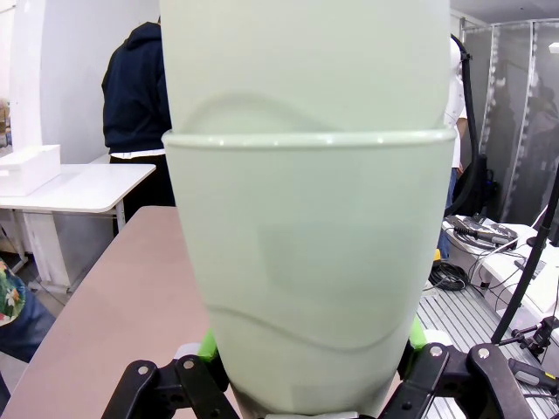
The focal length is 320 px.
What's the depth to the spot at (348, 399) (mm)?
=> Approx. 91mm
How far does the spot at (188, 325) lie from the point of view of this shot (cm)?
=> Approx. 51.8cm
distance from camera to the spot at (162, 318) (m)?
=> Approx. 0.524m
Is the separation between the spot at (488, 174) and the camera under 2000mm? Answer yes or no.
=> No
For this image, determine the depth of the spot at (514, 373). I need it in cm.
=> Approx. 52.7cm
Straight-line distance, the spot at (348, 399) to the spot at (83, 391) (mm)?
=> Approx. 441mm
